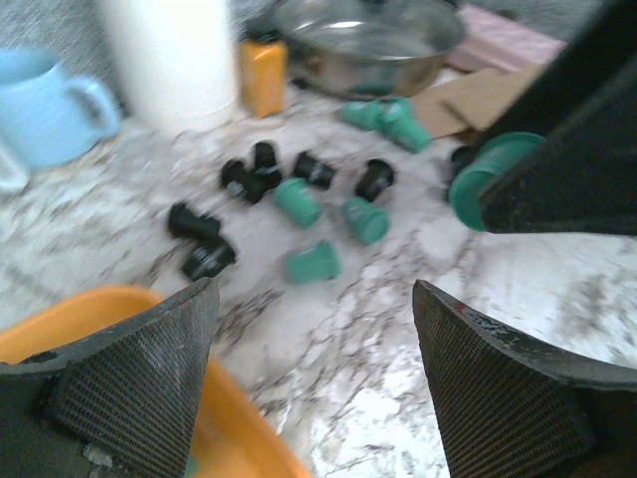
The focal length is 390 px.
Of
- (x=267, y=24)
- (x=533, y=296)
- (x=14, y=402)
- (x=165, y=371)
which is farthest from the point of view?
(x=267, y=24)

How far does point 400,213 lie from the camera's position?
0.404m

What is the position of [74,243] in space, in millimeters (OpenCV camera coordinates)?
(-219, 3, 347)

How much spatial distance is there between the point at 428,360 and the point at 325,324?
0.629ft

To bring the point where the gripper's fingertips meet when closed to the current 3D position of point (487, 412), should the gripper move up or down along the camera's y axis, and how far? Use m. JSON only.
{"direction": "down", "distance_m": 0.019}

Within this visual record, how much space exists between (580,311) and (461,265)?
4.26 inches

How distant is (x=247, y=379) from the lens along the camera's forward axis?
281 mm

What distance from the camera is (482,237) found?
0.391 meters

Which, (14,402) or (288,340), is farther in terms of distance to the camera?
(288,340)

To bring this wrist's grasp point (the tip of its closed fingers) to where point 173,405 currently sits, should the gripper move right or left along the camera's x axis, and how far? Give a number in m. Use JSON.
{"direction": "left", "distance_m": 0.033}

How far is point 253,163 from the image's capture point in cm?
39.6

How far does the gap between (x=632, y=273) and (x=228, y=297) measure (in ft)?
1.263

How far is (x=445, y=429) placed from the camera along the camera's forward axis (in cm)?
11.1

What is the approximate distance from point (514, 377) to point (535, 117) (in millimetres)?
128

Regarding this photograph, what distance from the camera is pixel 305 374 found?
11.29 inches

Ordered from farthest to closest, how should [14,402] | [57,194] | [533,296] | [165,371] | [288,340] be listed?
[57,194] > [533,296] > [288,340] > [165,371] > [14,402]

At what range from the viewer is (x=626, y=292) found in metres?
0.360

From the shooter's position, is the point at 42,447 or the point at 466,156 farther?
the point at 466,156

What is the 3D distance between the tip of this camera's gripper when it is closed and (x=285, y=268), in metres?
0.199

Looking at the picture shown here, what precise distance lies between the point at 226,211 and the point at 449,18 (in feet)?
1.454

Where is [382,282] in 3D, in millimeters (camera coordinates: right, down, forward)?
(57, 37, 346)

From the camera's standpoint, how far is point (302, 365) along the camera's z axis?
0.291 m

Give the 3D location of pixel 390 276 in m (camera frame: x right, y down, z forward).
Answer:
(0.065, 0.032, 0.351)

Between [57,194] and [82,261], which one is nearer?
[82,261]

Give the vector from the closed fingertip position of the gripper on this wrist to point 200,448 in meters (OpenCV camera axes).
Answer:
(-0.068, 0.113, 0.094)

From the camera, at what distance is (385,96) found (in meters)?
0.521

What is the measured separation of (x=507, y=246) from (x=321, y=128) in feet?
0.844
